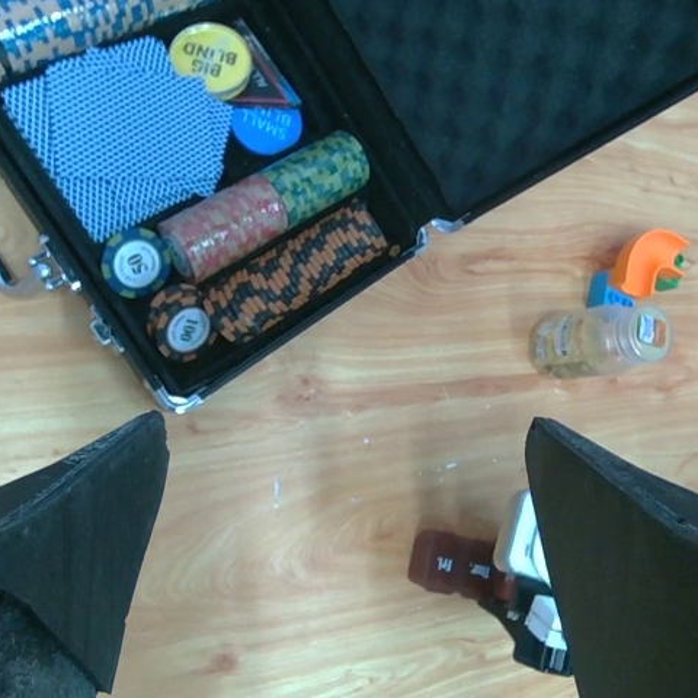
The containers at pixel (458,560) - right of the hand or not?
yes
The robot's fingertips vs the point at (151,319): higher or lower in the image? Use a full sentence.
In the image, the robot's fingertips appear lower than the point at (151,319).
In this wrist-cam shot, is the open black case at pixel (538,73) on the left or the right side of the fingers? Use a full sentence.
With respect to the fingers, the open black case at pixel (538,73) is located on the right.
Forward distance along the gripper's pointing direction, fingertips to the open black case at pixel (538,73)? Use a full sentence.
The forward distance from the fingertips along the gripper's axis to the open black case at pixel (538,73) is 28.0 cm.
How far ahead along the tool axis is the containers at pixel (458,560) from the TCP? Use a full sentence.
Along the tool axis, the containers at pixel (458,560) sits beyond the tool tip by 7.3 cm.
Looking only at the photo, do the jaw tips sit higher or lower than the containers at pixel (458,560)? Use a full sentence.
In the photo, the jaw tips appear higher than the containers at pixel (458,560).
